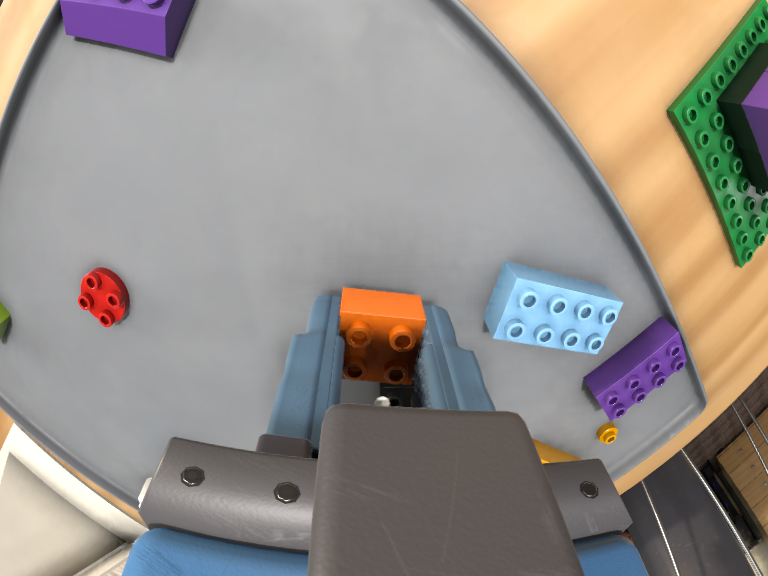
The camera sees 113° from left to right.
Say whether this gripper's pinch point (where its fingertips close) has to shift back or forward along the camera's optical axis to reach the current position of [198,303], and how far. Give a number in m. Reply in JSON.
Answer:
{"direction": "forward", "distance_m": 0.024}

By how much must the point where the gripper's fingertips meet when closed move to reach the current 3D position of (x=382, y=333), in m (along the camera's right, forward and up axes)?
(0.002, -0.015, 0.000)

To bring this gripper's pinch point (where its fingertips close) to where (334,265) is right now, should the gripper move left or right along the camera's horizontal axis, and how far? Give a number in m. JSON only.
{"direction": "left", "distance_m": 0.020}

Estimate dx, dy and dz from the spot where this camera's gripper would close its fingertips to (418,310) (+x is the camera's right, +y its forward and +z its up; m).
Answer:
(0.016, -0.011, 0.008)

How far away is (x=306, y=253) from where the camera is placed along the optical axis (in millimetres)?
171

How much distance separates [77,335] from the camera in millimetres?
188

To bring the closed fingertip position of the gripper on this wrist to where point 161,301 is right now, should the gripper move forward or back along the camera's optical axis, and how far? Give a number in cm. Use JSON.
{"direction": "forward", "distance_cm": 2.2}

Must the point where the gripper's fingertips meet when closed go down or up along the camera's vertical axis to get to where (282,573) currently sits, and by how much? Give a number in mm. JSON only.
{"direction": "down", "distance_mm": 26}

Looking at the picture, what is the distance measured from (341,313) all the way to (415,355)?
0.110 feet

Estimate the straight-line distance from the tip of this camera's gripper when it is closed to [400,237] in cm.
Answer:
4.2

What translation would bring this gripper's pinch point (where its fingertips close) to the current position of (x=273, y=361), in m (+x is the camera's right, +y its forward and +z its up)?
(-0.056, 0.041, -0.022)

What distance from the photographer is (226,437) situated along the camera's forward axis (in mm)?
226

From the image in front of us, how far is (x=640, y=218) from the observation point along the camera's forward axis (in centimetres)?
17.2

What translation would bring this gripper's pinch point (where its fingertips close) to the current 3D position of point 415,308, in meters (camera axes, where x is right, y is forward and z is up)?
(0.015, -0.010, 0.009)

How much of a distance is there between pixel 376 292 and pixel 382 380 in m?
0.04

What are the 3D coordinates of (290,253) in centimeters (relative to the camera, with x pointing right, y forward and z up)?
(-4.2, 17.1, 1.6)

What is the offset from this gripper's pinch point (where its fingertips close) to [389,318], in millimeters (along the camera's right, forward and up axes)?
(5, -17, 6)

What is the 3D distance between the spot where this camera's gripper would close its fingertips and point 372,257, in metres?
0.04

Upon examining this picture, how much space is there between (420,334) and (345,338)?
0.03 m

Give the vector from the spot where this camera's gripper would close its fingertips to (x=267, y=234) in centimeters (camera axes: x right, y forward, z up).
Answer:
(-4.9, 0.9, 4.1)
